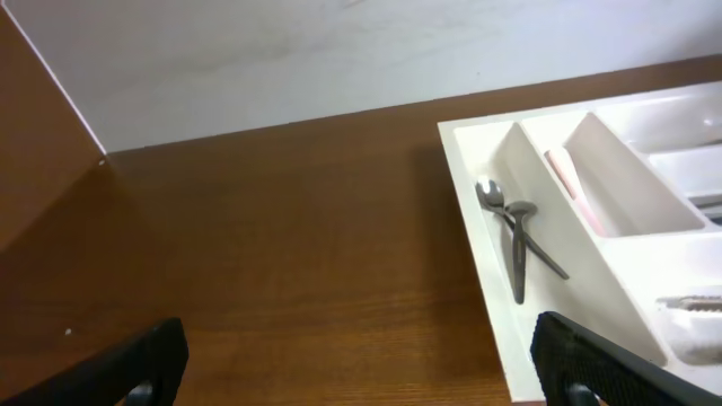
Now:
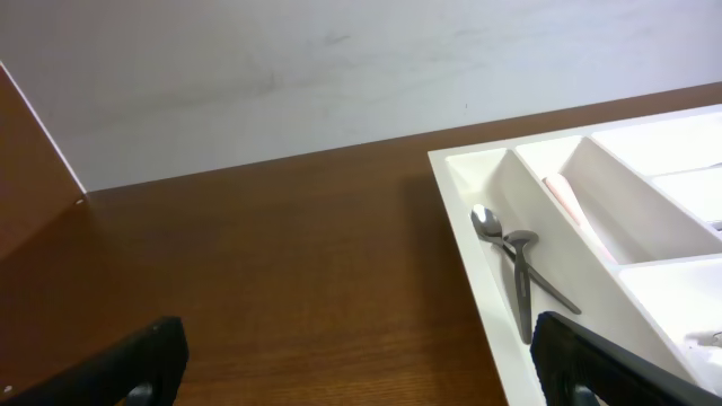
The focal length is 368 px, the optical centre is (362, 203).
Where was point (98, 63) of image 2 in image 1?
[113, 26]
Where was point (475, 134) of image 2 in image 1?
[484, 103]
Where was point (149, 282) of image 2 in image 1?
[178, 241]
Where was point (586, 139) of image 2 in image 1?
[590, 114]
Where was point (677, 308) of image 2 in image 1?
[653, 276]
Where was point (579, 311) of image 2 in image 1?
[567, 277]
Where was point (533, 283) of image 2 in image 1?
[528, 250]
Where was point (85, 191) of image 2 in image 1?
[105, 152]
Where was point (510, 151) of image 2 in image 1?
[516, 124]
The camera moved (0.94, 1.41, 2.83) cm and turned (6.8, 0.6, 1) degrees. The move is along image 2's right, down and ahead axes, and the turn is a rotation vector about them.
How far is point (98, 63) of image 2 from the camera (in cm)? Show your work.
In image 1: (113, 26)
Lens distortion: small
Corrected for the turn = (113, 26) rotated by (-6.8, -0.6, -1) degrees = (117, 80)
Shift in x = 117 - 98 = 19 px
Pixels from centre = 117 - 362 = -245 px
Depth = (focal length * move right - pixels from centre * move ahead) / shift = (368 * 0.94 - (-245) * 2.83) / 19 = (345.92 - (-693.35)) / 19 = 1039.27 / 19 = 54.7 cm
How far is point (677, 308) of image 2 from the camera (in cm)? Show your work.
In image 1: (653, 276)
Lens distortion: small
Corrected for the turn = (653, 276) rotated by (-6.8, -0.6, -1) degrees = (657, 317)
Shift in x = 657 - 677 = -20 px
Pixels from centre = 657 - 362 = 295 px
Depth = (focal length * move right - pixels from centre * move ahead) / shift = (368 * 0.94 - 295 * 2.83) / (-20) = (345.92 - 834.85) / (-20) = -488.93 / (-20) = 24.4 cm
